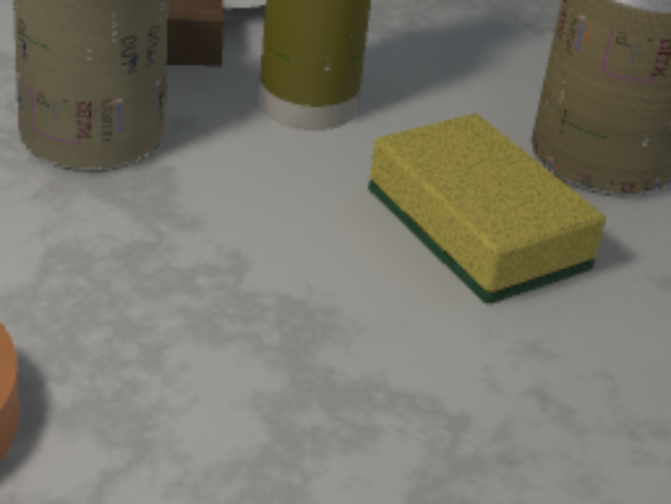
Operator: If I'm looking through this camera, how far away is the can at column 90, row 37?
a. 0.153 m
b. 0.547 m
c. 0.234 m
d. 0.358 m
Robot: b
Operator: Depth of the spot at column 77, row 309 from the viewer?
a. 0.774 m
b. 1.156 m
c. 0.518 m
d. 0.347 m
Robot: c
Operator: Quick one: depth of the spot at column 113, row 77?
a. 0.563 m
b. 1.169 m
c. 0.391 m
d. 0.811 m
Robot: a
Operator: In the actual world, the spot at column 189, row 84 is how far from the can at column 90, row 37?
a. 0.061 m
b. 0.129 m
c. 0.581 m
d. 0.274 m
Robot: b
